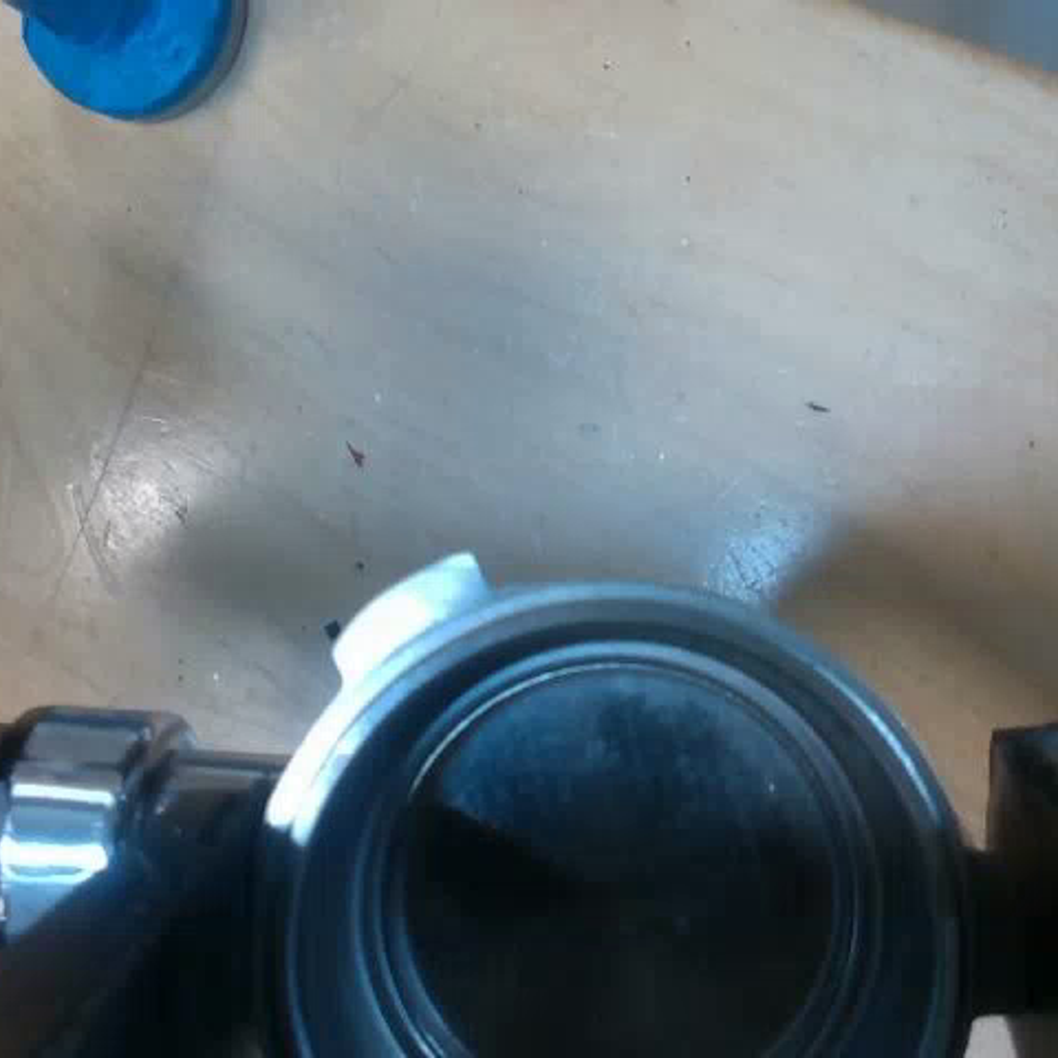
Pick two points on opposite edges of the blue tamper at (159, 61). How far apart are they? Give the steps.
Actual size ≈ 4.4 cm
Edges: (34, 61), (234, 61)
Size in pixels = 234 − 34 = 200 px
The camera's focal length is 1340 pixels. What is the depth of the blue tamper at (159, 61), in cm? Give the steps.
Distance from the camera = focal length × actual size / size in pixels = 1340 × 4.4 / 200 = 29.5 cm
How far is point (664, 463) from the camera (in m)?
0.28
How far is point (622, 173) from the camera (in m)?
0.28
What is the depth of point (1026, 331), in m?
0.26
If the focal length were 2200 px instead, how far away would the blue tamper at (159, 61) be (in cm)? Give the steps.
Distance from the camera = focal length × actual size / size in pixels = 2200 × 4.4 / 200 = 48.4 cm
